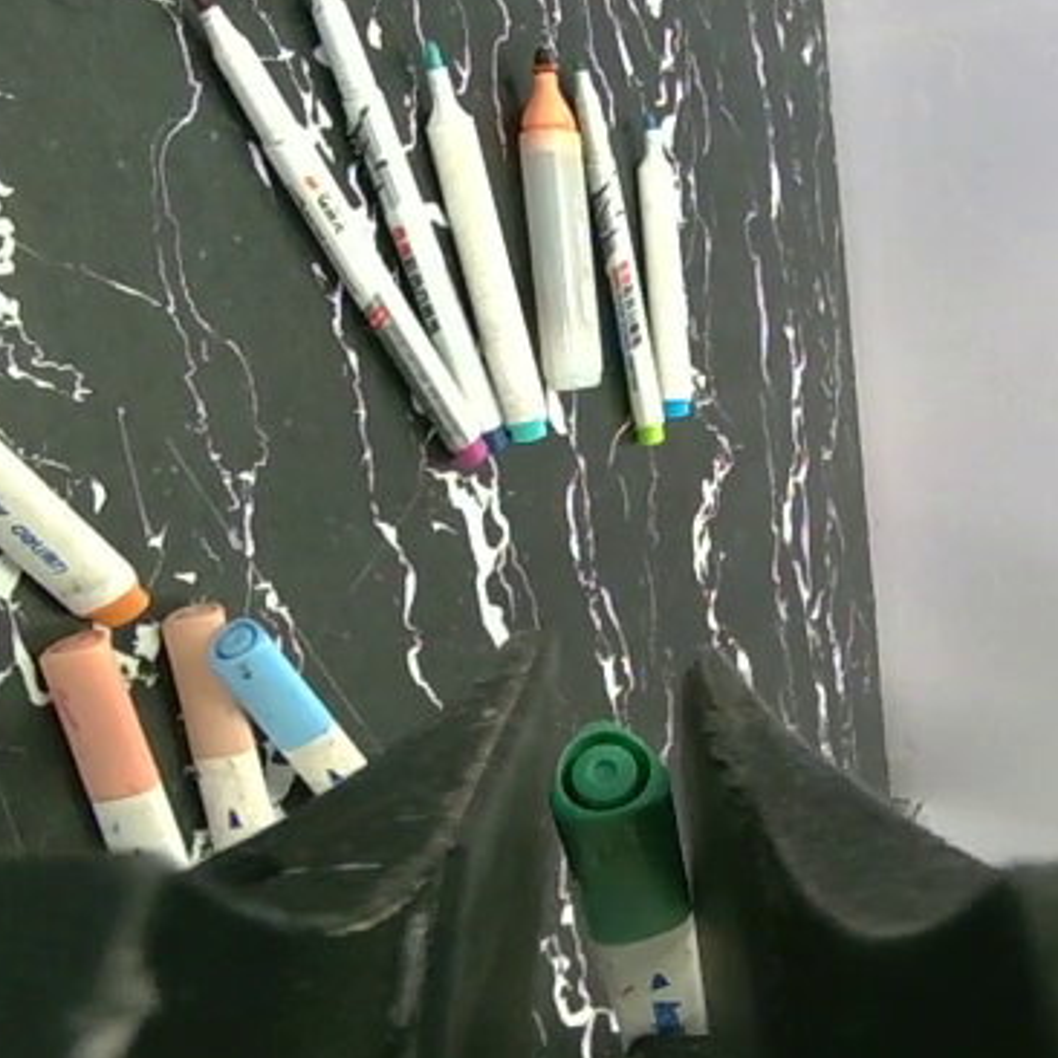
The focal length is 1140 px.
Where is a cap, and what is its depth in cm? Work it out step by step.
Position in the image: (611, 790)
Edges: (598, 722), (636, 942)
Apparent span = sqrt((636 - 598)**2 + (942 - 722)**2) = 223 px
Real span ~ 2.5 cm
Depth = focal length * real span / apparent span = 1140 * 2.5 / 223 = 12.8 cm
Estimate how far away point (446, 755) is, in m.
0.10
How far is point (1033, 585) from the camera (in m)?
0.69
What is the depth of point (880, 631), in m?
0.73
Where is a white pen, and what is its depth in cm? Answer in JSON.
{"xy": [342, 226], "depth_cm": 26.2}
